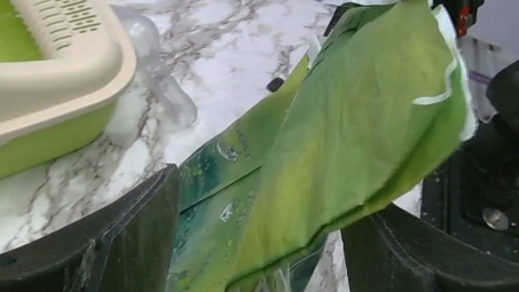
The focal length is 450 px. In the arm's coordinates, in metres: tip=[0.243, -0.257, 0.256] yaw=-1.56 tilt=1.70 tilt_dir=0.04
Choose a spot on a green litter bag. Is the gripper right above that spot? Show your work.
Green litter bag: at (367, 117)
Where the gripper would land: (257, 182)
Offset right in the picture: about 0.018 m
Offset up in the picture: about -0.018 m, ignoring height (the point only appears above the landing spot because of the viewpoint)
Picture right, in the arm's axes = (cos(yaw), sin(yaw)) = (cos(-1.56), sin(-1.56)) = (0.011, -1.000)
Picture up, in the arm's axes = (-sin(yaw), cos(yaw)) = (1.000, 0.011)
Move = offset right * picture right + offset up * picture up = 0.018 * (0.011, -1.000) + (-0.018) * (1.000, 0.011) = (-0.018, -0.018) m
New position = tip + move = (0.243, -0.257) + (-0.018, -0.018) = (0.225, -0.275) m
Length of the move = sqrt((-0.018)^2 + (-0.018)^2) = 0.025 m
Lined up (within 0.02 m)? 0.025 >= 0.02, so no
